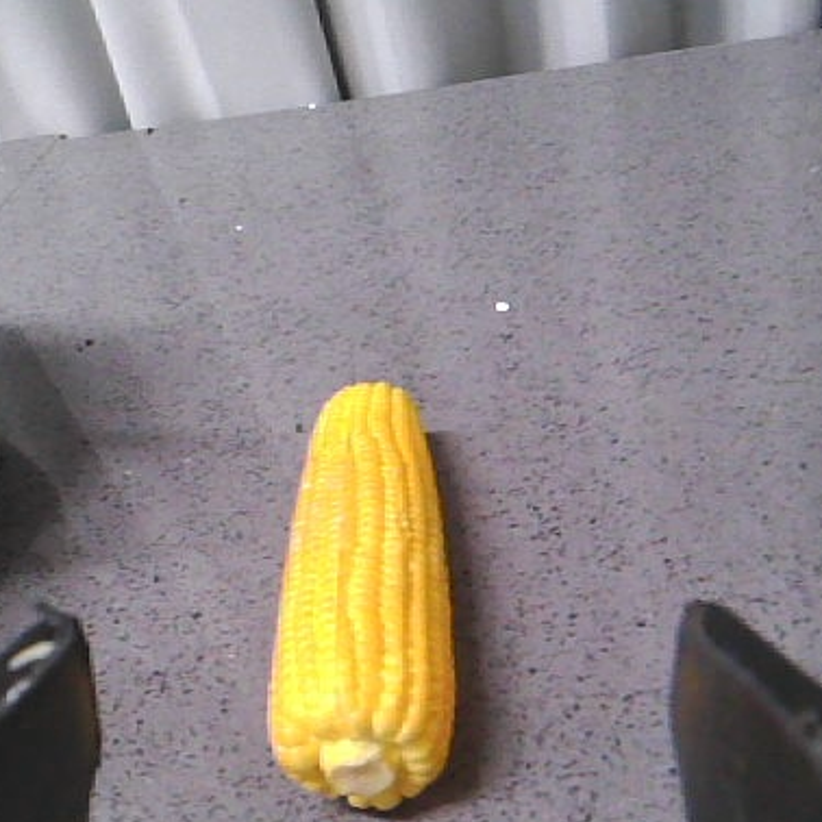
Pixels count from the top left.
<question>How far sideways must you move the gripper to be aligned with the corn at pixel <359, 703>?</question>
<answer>0.3 centimeters left</answer>
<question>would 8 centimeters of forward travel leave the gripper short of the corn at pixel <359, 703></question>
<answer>Yes</answer>
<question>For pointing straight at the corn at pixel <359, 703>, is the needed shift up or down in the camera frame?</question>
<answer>Down</answer>
